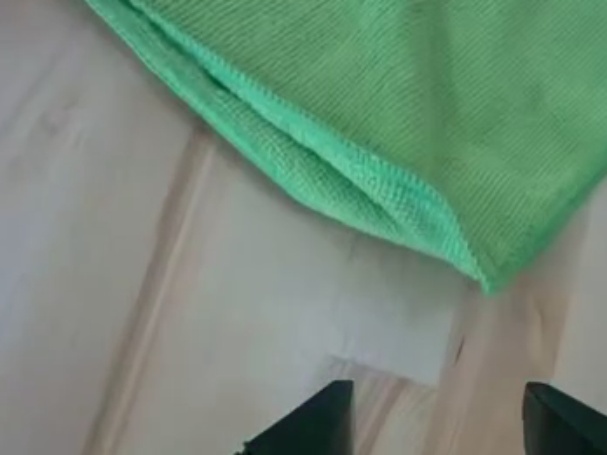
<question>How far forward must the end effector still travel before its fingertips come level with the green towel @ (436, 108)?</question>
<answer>0.120 m forward.</answer>
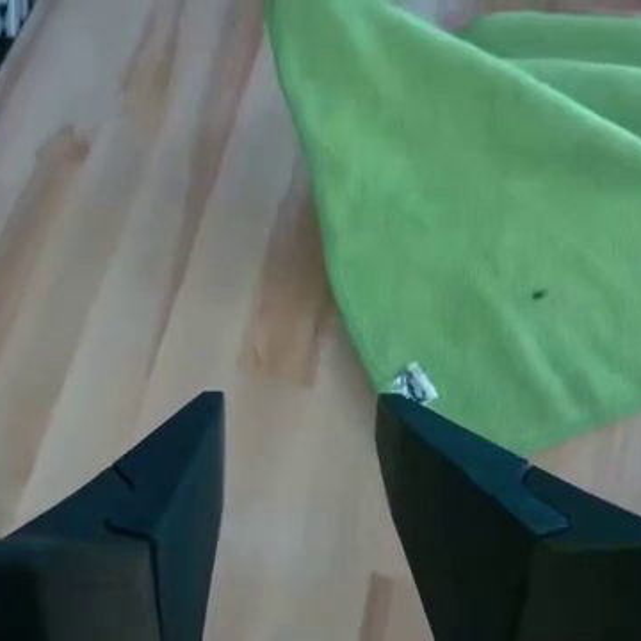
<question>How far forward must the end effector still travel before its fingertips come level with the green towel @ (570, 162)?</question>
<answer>0.243 m forward.</answer>
